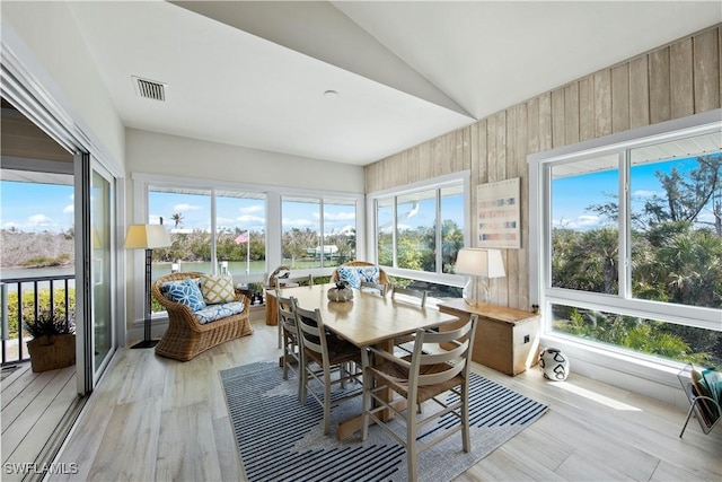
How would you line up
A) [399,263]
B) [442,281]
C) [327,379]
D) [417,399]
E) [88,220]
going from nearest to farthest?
[417,399] → [327,379] → [88,220] → [442,281] → [399,263]

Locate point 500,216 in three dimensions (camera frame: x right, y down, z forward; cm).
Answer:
(159, -28, 335)

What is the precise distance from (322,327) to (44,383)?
8.63ft

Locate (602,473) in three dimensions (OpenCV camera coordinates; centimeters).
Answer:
(133, 128, 162)

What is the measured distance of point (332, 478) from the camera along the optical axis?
1585 millimetres

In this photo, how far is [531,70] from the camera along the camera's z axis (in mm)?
2701

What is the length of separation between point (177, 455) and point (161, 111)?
3311 millimetres

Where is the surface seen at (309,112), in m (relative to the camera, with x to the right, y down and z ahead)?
(-0.58, -1.45, 3.32)

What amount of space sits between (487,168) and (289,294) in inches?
107

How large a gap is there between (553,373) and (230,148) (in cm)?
485

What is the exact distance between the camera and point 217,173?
433cm

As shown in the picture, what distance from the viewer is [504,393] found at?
7.98ft

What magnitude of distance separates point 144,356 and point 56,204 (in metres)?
1.78

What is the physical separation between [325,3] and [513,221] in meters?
2.75

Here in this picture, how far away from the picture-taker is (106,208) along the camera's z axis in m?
3.20

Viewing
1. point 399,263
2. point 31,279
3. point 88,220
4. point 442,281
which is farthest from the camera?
point 399,263

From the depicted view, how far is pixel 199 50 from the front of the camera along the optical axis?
7.29 ft

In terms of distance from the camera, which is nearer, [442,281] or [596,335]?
[596,335]

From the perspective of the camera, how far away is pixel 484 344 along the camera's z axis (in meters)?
2.97

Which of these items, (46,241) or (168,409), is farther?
(46,241)

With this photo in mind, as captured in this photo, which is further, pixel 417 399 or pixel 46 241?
pixel 46 241

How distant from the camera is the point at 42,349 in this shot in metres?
2.69

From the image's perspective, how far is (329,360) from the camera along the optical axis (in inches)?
81.0
